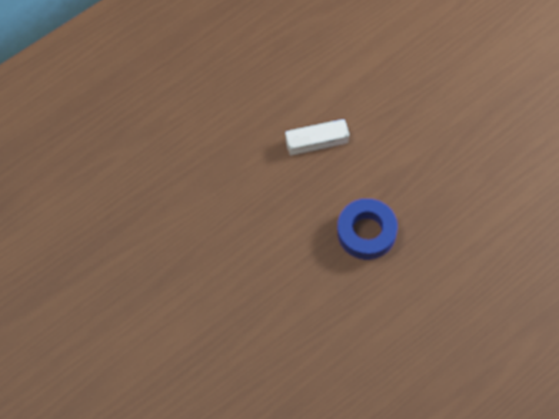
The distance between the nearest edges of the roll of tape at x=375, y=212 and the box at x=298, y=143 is 3 inches.
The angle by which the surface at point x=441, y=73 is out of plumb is 90°.
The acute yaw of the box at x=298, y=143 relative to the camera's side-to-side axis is 13°.
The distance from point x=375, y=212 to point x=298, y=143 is 4 inches.
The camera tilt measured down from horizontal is 65°.
